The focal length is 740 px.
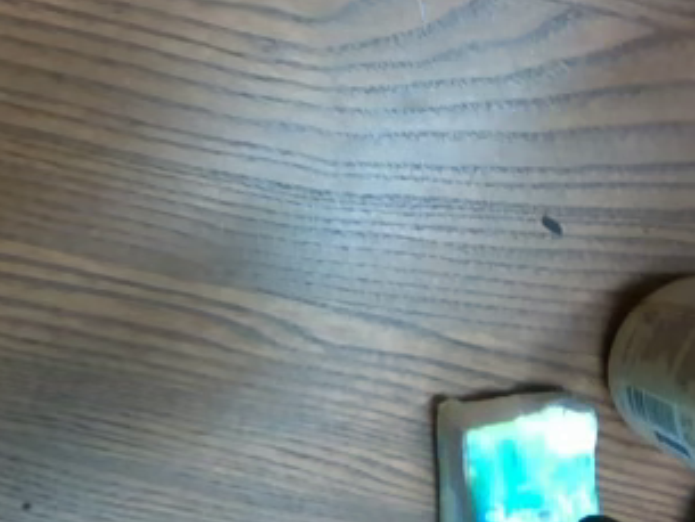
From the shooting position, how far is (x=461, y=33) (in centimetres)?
27.2

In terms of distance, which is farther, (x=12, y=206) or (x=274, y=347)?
(x=274, y=347)

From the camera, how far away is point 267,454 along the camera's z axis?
27.4 centimetres

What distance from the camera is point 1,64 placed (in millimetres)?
238

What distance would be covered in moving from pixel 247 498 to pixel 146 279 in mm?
91

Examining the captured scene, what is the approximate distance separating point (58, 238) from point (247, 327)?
75 millimetres

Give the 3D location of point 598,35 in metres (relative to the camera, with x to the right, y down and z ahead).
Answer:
(0.086, -0.079, 0.283)

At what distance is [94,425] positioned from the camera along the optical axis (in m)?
0.259

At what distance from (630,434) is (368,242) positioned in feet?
0.414

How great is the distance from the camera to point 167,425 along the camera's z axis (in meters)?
0.265

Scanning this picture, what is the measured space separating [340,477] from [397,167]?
0.383ft

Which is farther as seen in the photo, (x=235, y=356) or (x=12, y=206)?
(x=235, y=356)

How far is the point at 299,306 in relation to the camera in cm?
27.0

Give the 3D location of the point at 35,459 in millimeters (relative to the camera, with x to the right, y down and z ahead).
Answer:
(-115, 73, 255)

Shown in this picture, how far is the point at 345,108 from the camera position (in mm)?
266

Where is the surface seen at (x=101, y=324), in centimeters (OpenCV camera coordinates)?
(-8.8, 2.3, 25.5)

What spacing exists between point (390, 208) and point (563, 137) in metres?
0.067

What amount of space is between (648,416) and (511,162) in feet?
0.323

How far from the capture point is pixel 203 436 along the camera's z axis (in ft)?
0.879

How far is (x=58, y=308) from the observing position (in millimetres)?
251
